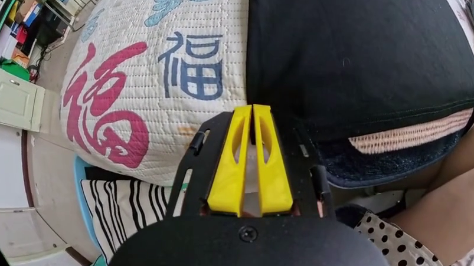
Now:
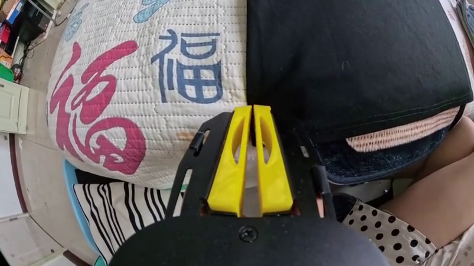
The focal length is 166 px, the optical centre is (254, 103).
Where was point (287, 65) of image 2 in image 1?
[286, 63]
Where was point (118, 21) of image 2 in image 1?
[131, 24]
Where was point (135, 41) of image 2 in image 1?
[145, 42]
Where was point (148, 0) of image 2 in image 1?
[159, 6]
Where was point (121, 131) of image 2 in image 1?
[127, 123]
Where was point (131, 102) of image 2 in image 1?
[137, 97]
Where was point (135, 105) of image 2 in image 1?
[141, 100]
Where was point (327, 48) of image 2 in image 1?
[327, 46]
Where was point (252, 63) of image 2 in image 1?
[252, 62]
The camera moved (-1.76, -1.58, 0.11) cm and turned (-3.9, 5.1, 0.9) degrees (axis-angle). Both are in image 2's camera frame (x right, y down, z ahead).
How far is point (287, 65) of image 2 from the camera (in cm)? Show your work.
In image 1: (286, 63)
Lens distortion: small
With the camera's turn undone = (286, 63) rotated by (3.9, -5.1, -0.9) degrees = (271, 51)
Parallax in x = 271 − 287 = -16 px
Pixels from centre = 271 − 254 = 17 px
Depth = (focal length × move right − pixels from centre × move ahead) / parallax = (166 × (-1.76) − 17 × 0.11) / (-16) = (-292.16 − 1.87) / (-16) = -294.03 / (-16) = 18.4 cm
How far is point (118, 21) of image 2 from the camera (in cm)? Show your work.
In image 1: (131, 24)
Lens distortion: too large to triangulate
Depth ≈ 17.7 cm
